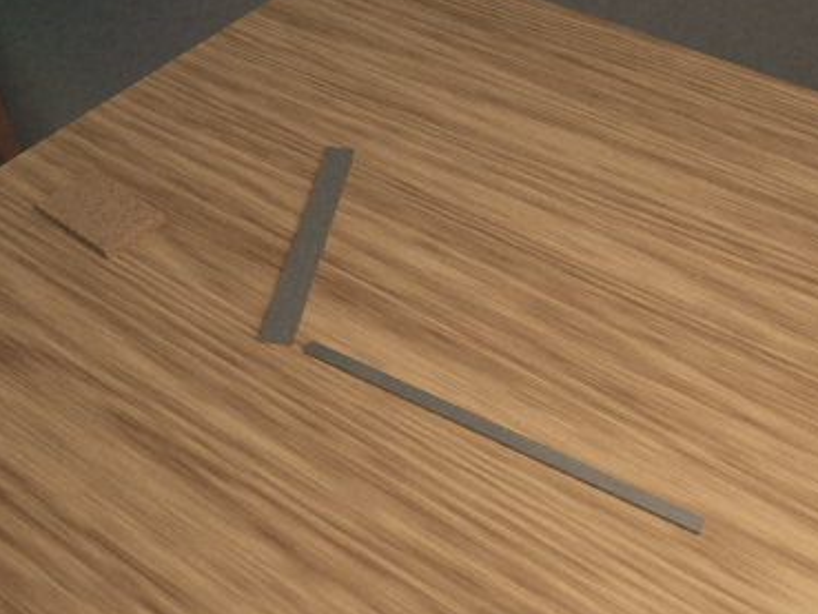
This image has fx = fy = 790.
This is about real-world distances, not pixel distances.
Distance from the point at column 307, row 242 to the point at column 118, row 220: 145 mm
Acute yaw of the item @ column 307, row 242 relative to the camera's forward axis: 6°
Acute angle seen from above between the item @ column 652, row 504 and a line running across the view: 28°
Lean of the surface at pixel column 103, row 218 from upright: 90°
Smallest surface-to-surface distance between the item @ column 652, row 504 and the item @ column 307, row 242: 10 mm
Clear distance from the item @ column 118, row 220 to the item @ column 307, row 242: 104 mm
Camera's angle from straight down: 41°
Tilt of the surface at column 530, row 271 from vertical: 90°
